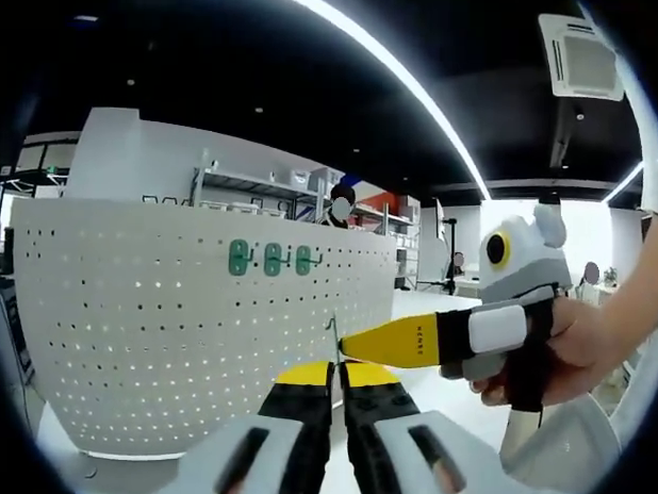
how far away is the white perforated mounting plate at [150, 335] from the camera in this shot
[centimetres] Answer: Around 18.6 cm.
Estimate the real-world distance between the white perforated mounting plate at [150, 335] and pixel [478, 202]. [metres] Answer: Around 6.142 m.
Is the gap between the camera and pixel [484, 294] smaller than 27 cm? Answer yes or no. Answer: Yes.
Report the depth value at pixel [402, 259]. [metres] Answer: Around 4.347 m.
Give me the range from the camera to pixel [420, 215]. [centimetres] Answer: Around 500.2 cm.
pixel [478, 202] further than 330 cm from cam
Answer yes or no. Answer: Yes.
